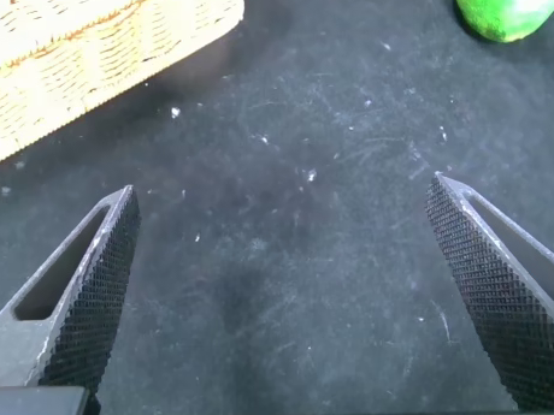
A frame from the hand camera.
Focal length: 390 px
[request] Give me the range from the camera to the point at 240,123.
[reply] about 23.9 centimeters
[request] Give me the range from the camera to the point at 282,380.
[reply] about 19.9 centimeters
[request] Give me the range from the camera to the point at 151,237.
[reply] about 20.7 centimeters
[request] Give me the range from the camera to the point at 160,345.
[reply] about 19.1 centimeters
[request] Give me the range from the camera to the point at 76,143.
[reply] about 21.3 centimeters
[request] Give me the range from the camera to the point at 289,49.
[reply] about 26.4 centimeters
